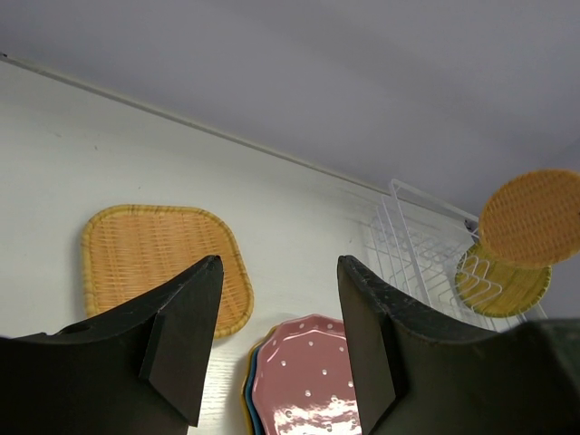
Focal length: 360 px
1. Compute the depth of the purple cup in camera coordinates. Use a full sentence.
This image doesn't seem to have a purple cup in it.
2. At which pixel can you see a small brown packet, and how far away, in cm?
The camera can't see the small brown packet from here.
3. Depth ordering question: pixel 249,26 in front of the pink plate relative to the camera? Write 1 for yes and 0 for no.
0
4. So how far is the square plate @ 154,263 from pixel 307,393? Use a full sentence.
Taking depth into account, the square plate @ 154,263 and pixel 307,393 are 24.0 centimeters apart.
